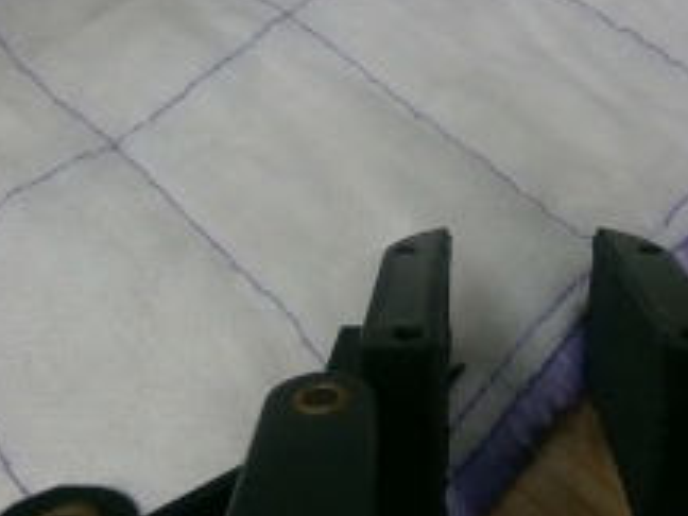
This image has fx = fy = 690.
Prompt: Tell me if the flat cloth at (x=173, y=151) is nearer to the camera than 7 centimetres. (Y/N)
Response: N

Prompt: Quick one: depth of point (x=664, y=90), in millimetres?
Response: approximately 129 millimetres

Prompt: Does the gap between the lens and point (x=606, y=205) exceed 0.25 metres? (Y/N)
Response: N

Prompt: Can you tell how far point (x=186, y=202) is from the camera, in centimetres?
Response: approximately 13.5 centimetres

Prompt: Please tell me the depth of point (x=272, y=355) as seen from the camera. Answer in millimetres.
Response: approximately 101 millimetres

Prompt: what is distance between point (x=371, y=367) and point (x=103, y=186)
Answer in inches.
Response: approximately 3.4 inches

